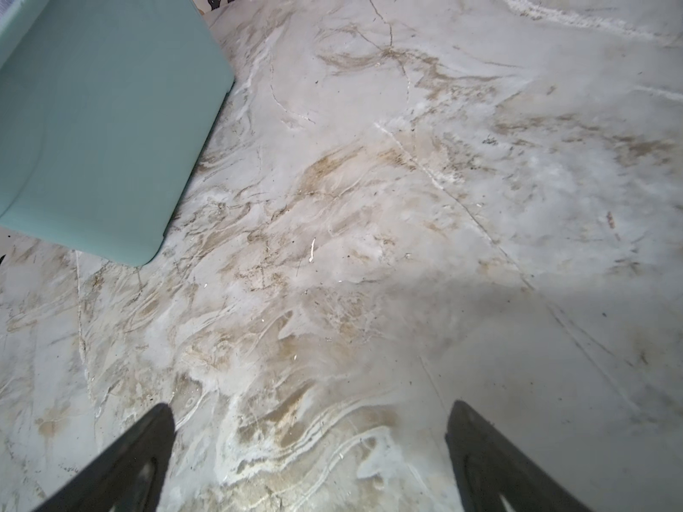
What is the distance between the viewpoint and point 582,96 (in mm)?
199

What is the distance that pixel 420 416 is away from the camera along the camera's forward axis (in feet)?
0.54

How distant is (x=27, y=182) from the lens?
18.7 cm

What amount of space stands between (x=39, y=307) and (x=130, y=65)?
13.16 inches

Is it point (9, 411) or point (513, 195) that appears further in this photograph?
point (9, 411)

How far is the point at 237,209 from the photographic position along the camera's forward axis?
275mm

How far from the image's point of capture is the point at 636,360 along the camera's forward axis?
0.483ft

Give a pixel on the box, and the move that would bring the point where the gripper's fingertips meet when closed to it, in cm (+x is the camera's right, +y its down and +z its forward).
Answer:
[75, 124], offset (-20.4, -14.8, 11.2)

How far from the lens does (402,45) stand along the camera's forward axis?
273mm

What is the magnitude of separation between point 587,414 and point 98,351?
1.278 feet

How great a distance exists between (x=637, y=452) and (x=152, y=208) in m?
0.37

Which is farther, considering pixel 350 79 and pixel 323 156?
pixel 350 79

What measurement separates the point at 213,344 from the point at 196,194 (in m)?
0.17

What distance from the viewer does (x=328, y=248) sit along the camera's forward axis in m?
0.22

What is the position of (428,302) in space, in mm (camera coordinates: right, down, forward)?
(53, 27, 186)

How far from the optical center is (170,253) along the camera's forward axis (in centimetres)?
28.8

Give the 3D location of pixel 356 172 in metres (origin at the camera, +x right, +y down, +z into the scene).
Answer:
(0.011, -0.065, 0.240)

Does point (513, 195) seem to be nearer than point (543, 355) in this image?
No
